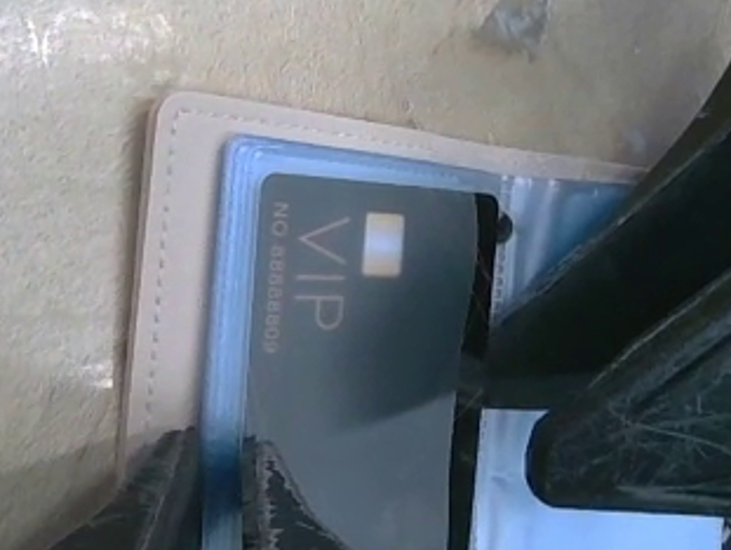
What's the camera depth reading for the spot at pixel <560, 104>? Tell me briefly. It's roughly 20.5 cm from the lens.
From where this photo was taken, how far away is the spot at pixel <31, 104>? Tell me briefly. Roughly 13.1 cm from the viewpoint.
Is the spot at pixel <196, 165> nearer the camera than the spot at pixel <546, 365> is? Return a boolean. true
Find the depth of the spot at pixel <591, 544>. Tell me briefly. Somewhere near 21.0 cm.
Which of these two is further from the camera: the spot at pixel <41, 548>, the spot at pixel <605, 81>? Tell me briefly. The spot at pixel <605, 81>.
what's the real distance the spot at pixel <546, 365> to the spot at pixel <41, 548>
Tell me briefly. Around 11.6 cm, point to point.
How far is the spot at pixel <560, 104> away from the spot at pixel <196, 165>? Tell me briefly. About 9.3 cm.
